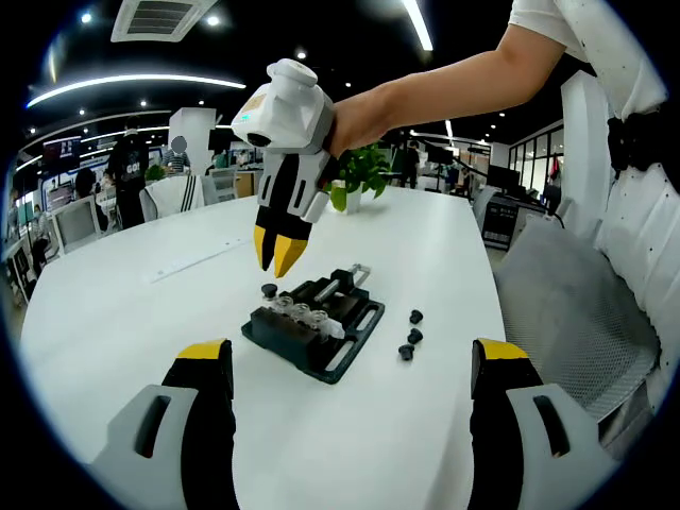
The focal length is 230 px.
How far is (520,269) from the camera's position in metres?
0.332

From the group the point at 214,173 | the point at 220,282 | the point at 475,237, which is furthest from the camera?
the point at 214,173

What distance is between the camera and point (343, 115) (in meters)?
0.194

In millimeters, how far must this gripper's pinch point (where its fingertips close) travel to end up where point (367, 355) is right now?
134

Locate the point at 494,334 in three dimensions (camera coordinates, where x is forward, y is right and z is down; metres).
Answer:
(0.252, 0.208, 0.123)

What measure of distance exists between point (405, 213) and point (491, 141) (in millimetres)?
6585

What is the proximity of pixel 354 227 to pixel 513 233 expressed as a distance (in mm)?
2744

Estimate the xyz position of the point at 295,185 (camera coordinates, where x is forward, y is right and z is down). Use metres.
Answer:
(0.203, -0.049, -0.059)

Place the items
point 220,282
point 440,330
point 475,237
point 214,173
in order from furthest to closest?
point 214,173 > point 475,237 > point 220,282 > point 440,330

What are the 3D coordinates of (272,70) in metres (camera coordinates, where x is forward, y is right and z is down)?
(0.135, -0.062, -0.145)

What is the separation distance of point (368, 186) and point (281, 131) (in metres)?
0.778

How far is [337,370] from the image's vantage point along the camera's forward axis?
204 mm

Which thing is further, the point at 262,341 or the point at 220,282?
the point at 220,282

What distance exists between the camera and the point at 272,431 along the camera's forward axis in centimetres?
13.4

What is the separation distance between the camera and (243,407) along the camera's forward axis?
0.152m

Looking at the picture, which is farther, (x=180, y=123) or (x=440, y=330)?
(x=180, y=123)

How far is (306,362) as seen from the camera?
197mm

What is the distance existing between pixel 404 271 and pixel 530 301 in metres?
0.249

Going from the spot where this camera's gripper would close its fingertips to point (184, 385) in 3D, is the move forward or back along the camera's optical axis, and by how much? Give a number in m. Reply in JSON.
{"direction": "back", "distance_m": 0.065}

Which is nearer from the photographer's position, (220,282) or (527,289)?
(527,289)

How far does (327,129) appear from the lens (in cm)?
18.9

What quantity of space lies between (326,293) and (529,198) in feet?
11.094

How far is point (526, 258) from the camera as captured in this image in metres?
0.327

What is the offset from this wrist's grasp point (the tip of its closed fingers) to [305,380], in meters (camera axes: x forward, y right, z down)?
(0.079, -0.046, 0.075)

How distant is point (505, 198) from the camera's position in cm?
236.0

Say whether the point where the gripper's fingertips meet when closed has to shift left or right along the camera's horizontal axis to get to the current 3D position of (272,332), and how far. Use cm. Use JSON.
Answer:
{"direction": "left", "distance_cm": 8.0}

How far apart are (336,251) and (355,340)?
28.6 centimetres
